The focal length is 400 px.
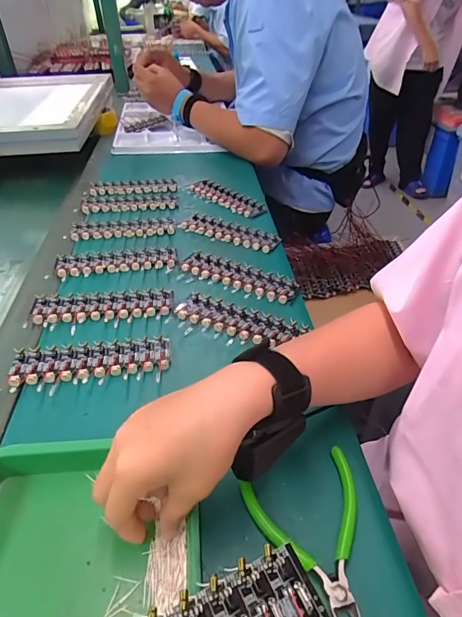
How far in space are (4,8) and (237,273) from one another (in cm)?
223.7

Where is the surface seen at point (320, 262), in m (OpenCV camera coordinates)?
(0.209, -0.106, 0.921)

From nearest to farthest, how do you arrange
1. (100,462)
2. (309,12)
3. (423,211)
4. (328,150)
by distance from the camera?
(100,462) → (309,12) → (328,150) → (423,211)

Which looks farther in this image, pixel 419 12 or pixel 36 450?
pixel 419 12

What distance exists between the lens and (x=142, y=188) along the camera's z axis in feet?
2.377

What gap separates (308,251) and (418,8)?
136.8cm

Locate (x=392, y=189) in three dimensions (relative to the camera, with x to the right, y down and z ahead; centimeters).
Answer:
(96.0, -70.9, 235.0)

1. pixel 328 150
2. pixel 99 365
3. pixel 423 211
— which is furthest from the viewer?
pixel 423 211

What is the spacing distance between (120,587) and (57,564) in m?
0.045

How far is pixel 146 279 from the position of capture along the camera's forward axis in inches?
20.33

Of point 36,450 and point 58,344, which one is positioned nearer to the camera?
point 36,450

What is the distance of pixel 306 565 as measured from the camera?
270 millimetres

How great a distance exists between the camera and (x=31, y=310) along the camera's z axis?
47.6cm

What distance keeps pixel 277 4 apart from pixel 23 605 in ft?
2.780

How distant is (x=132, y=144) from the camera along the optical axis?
900mm

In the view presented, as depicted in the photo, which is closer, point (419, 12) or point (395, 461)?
point (395, 461)

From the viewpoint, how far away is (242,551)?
28.5 cm

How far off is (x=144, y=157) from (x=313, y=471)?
78.1 cm

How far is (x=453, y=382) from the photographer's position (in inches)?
9.09

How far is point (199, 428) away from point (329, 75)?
81.5cm

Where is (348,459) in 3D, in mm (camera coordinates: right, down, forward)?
(97, 124, 329)

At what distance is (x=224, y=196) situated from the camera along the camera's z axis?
0.704 metres

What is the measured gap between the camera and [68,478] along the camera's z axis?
1.040 feet
